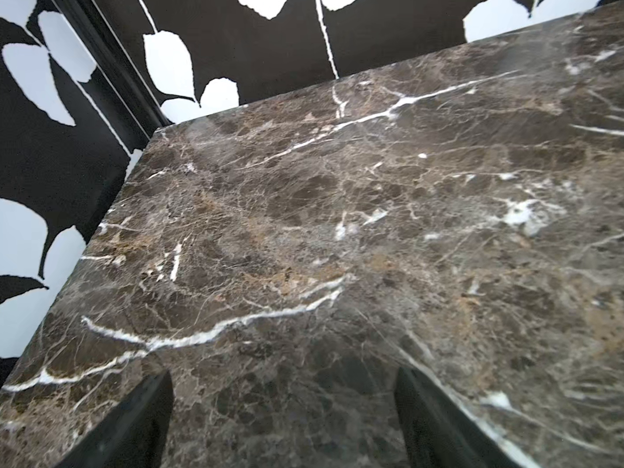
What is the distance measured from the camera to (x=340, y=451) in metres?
0.157

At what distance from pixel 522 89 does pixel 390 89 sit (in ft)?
0.391

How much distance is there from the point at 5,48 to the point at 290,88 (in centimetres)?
32.6

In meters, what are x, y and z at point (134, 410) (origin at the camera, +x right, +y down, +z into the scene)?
(-0.045, 0.041, 0.072)

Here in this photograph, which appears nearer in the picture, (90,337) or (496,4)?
(90,337)

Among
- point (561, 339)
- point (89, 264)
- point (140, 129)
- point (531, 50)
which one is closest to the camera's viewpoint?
point (561, 339)

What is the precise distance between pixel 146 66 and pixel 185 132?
0.109 meters

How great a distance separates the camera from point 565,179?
8.66 inches

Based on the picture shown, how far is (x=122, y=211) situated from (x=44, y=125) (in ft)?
0.397

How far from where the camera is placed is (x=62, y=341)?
0.771 feet

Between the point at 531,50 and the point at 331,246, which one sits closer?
the point at 331,246

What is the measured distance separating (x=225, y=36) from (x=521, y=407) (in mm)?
443

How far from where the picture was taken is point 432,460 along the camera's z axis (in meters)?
0.086

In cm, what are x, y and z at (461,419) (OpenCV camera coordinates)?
(3.4, 4.0, 7.7)

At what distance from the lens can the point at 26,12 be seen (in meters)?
0.282

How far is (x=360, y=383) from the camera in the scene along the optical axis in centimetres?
17.3

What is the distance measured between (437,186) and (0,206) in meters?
0.394

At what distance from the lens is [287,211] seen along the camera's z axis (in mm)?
264

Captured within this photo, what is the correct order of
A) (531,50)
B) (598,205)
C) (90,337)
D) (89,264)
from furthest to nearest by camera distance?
1. (531,50)
2. (89,264)
3. (90,337)
4. (598,205)

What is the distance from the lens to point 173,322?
0.222 meters

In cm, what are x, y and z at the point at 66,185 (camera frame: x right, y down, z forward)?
(-28.8, -5.3, 31.4)

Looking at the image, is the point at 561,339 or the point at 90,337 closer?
the point at 561,339

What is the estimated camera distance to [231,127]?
0.381 m
